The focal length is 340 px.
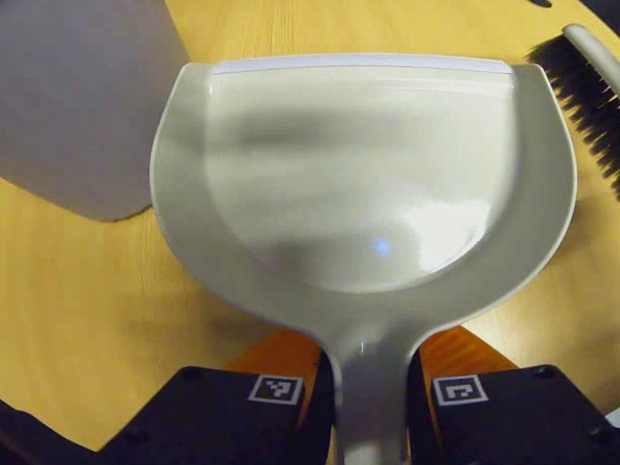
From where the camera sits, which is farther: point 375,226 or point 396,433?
point 375,226

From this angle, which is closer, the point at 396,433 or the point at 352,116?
the point at 396,433

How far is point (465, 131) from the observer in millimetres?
141

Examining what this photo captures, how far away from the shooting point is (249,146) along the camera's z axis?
159mm

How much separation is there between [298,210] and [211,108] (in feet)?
0.252

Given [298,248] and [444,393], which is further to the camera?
[298,248]

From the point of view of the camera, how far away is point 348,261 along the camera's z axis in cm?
15.1

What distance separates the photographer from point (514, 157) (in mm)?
136

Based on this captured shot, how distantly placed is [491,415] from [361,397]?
0.050 meters

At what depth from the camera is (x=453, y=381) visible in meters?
0.075

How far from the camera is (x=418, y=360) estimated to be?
0.317 feet

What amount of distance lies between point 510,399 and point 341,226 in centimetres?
11.0

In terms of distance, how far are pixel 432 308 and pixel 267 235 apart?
0.273 feet

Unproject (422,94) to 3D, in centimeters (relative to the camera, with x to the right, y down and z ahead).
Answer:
(5.3, -7.6, 13.9)

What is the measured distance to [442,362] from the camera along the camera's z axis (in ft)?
0.303

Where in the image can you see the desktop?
[49,308]

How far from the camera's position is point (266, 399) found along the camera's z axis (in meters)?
0.076

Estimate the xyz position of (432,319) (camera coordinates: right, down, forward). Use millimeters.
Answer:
(44, 38, 114)

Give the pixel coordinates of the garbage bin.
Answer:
(39, 70)
